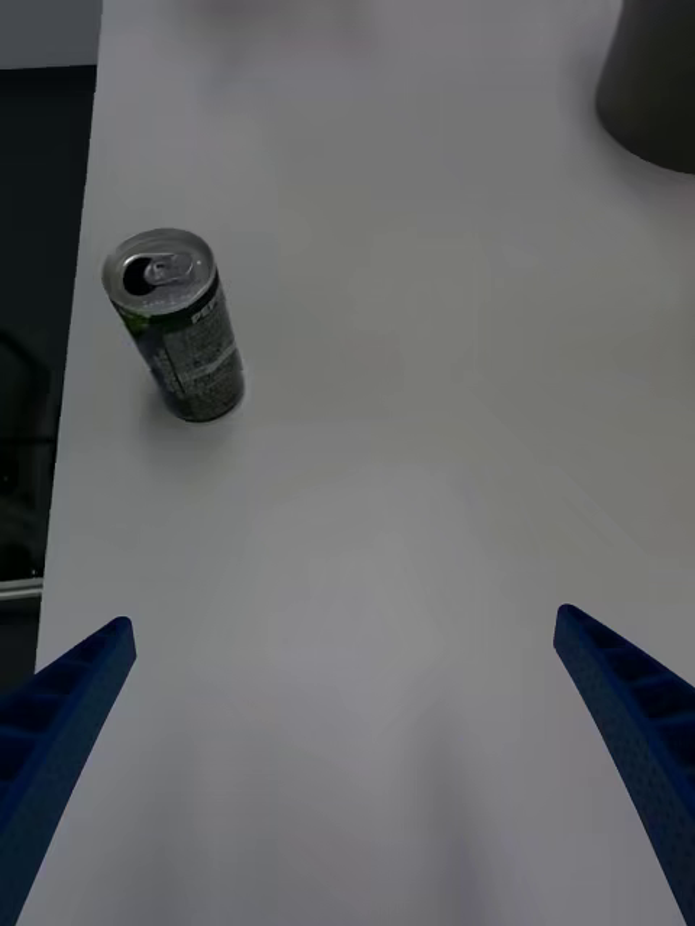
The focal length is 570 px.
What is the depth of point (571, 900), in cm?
24.5
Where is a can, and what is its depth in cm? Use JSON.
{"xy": [173, 297], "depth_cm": 25.5}
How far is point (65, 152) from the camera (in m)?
1.477
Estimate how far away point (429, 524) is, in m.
0.314
